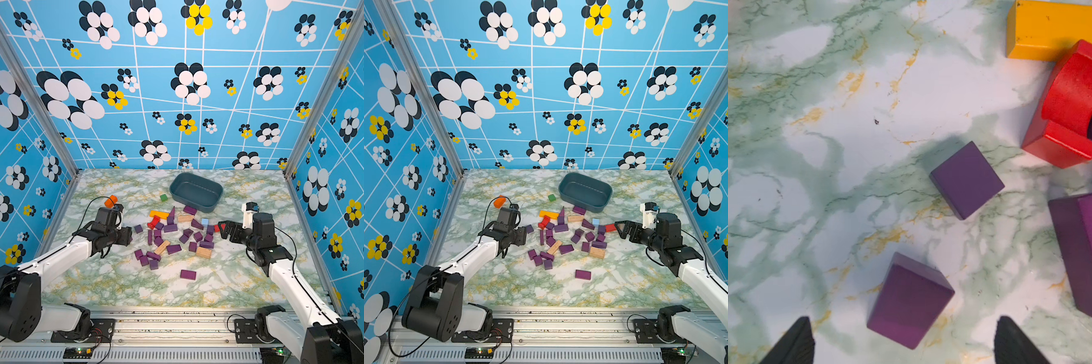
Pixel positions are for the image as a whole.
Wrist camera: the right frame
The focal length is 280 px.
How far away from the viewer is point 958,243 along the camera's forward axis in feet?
0.552

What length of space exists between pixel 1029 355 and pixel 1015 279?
94mm

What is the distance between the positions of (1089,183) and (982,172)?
0.073m

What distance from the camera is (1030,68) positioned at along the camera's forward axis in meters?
0.183

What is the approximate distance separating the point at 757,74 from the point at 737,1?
5.1 centimetres

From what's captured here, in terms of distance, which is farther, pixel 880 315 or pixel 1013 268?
pixel 1013 268

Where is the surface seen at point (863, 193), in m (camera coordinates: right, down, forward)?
(-0.028, 0.006, 0.168)

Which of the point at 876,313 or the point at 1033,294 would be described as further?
the point at 1033,294

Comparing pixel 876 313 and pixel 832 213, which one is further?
pixel 832 213

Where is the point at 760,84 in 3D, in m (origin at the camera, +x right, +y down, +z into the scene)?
(-0.094, -0.058, 0.171)

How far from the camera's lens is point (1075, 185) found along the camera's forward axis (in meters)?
0.177

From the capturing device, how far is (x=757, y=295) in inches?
6.23

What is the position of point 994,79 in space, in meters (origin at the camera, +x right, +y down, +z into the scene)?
(0.054, -0.062, 0.181)

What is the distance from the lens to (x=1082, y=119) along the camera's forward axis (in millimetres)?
170

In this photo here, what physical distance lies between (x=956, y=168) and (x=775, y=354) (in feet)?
0.377

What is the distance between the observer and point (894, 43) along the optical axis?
0.589 ft

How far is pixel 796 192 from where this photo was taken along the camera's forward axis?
165 mm

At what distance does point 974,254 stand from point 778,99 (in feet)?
0.487

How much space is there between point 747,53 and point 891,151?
0.110 m

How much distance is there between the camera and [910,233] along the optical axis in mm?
167

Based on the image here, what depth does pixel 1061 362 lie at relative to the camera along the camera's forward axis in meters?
0.164
